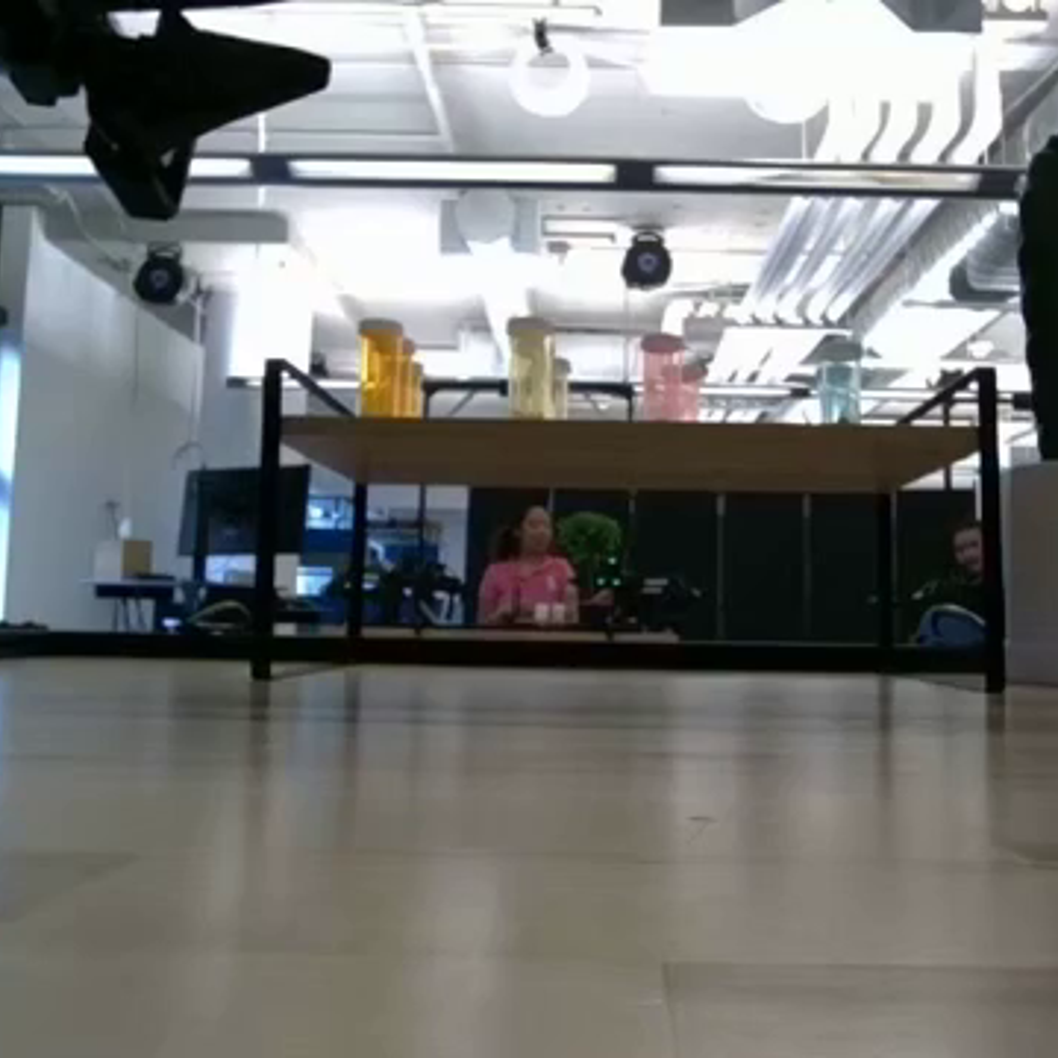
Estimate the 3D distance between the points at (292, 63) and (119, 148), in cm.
8.2
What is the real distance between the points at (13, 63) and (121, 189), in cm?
6.7
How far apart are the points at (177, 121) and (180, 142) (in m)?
0.012
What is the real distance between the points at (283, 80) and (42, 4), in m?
0.078
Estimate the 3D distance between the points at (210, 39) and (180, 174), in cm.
7.1
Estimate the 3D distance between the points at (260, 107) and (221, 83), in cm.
1.5
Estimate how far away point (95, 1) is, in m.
0.300
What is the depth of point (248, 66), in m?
0.356
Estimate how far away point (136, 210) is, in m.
0.406
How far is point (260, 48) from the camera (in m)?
0.358
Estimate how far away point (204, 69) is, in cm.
35.8
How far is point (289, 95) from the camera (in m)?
0.357
